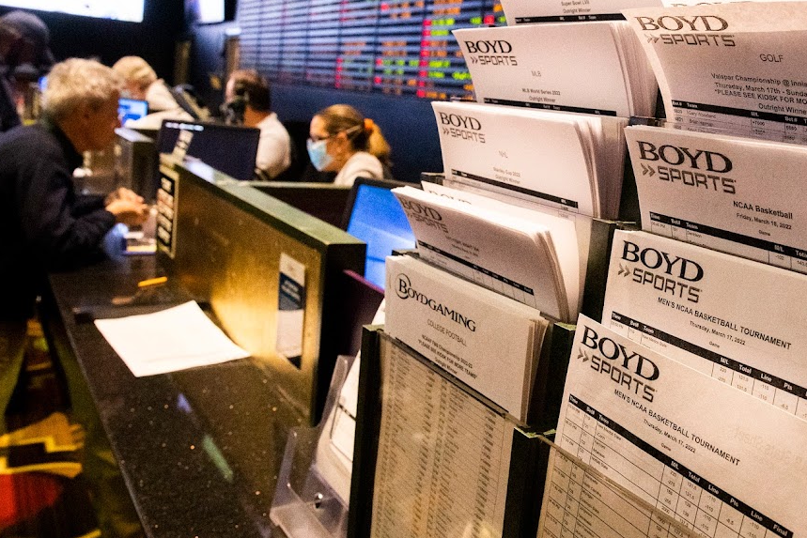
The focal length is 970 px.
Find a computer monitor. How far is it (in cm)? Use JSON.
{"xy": [377, 224], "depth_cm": 184.5}
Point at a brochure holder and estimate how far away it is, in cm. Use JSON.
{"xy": [313, 498], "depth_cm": 117.5}
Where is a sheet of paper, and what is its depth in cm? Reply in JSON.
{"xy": [717, 459], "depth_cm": 73.0}
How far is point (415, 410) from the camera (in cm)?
91.8
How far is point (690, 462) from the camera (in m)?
0.742
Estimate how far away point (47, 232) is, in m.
1.937
